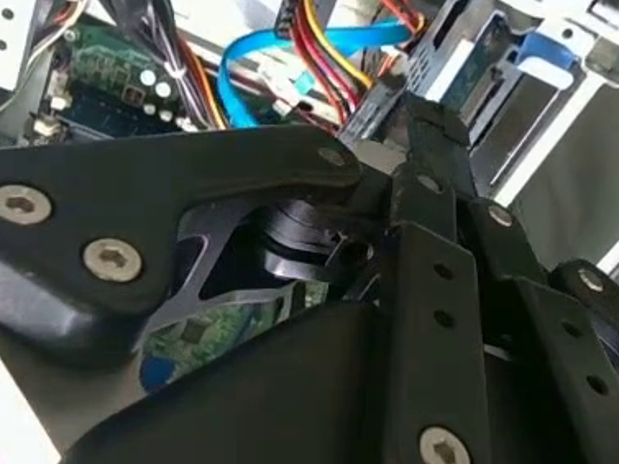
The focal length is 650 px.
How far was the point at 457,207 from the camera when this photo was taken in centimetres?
12.7

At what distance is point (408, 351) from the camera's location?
0.074 metres

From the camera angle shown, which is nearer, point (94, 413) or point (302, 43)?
point (94, 413)

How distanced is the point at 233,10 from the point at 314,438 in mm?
308

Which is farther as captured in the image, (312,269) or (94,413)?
(312,269)

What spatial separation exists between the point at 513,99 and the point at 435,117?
5.6 cm

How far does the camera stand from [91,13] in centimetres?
34.3

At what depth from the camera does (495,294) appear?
0.351 ft

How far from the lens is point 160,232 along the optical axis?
8.2cm

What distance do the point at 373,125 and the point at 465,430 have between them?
10.5cm

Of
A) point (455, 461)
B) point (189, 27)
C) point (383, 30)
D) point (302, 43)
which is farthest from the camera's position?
point (189, 27)

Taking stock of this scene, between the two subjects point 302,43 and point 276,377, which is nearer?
point 276,377

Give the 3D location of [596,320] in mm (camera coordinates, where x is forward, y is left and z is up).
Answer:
(107, -48, -15)

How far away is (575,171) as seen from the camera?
29.1 cm

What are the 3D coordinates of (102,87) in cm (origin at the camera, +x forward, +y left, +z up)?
(35.6, 11.0, 7.8)

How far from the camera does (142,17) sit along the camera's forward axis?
26.3cm

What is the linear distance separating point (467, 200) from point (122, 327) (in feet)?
0.254

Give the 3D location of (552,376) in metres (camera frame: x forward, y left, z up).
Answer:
(0.083, -0.032, -0.019)

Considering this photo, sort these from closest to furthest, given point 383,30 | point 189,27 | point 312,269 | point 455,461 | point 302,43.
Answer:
point 455,461
point 312,269
point 302,43
point 383,30
point 189,27

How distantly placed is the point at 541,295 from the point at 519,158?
0.120 m

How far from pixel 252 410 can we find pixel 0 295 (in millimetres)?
28

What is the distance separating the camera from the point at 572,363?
0.279 feet

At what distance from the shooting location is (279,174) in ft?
0.337
